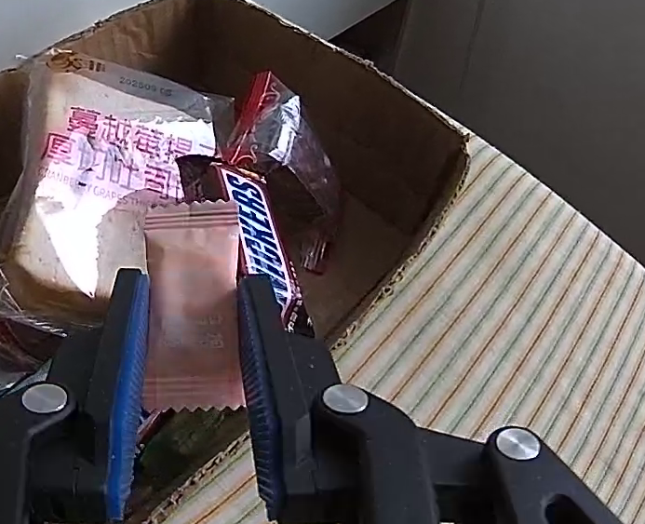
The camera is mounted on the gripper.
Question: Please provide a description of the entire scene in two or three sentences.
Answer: A black gripper with blue inner pads holds a small pink packet in front of an open cardboard box. The box contains several packaged snacks, including a Snickers bar and a larger item in clear wrapping with pink lettering. The box rests on a striped surface, with a plain grey area visible in the background.

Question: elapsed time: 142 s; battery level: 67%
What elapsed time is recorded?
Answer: 142 s

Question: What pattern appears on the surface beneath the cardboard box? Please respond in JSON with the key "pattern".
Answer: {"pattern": "stripes"}

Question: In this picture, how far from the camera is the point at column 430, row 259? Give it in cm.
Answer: 26.9

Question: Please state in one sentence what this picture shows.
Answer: The picture shows a robotic or hand-held gripper grasping a small wrapped packet at a cardboard box of snacks.

